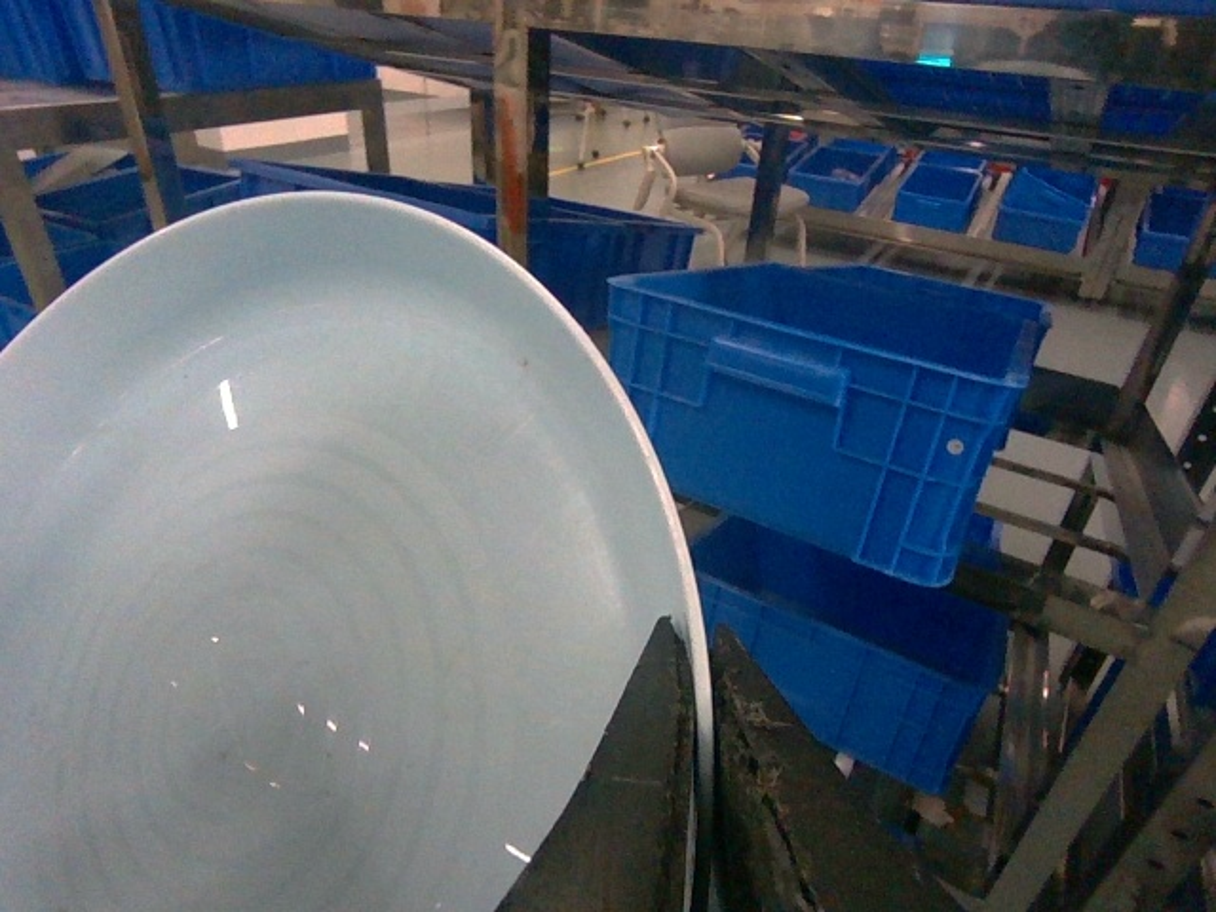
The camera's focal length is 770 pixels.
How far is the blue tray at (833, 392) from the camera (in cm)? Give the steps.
True size ~ 31.4 cm
Endpoints: (610, 314), (994, 449)
Size in the image = sqrt((994 - 610)**2 + (449 - 314)**2) = 407 px
Depth = focal length * true size / size in the image = 770 * 31.4 / 407 = 59.4 cm
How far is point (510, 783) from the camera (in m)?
0.110
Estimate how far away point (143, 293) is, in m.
0.141
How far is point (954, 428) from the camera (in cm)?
52.7
